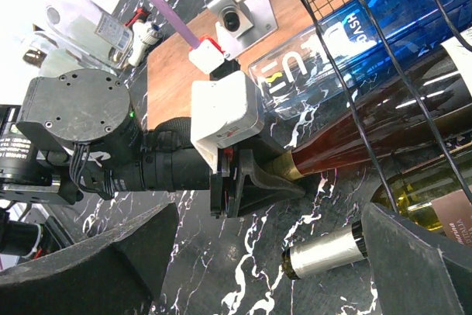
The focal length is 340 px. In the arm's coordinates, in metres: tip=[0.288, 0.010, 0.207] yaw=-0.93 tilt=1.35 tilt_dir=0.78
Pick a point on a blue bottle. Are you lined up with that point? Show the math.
Blue bottle: at (294, 76)
Spot straight below the gripper: (383, 265)
Gap right in the picture: about -0.042 m
Gap up in the picture: about 0.178 m
Picture right, in the arm's axes = (cos(yaw), sin(yaw)) = (cos(-0.93), sin(-0.93)) = (0.598, -0.802)
Picture up, in the arm's axes = (-sin(yaw), cos(yaw)) = (0.802, 0.598)
Move = gap right * picture right + gap up * picture up = -0.042 * (0.598, -0.802) + 0.178 * (0.802, 0.598) = (0.118, 0.140) m
Goal = tip + move = (0.288, 0.010) + (0.118, 0.140) = (0.406, 0.150) m
Length of the move = sqrt(0.118^2 + 0.140^2) = 0.183 m
Lined up (within 0.02 m)? 0.183 >= 0.02, so no
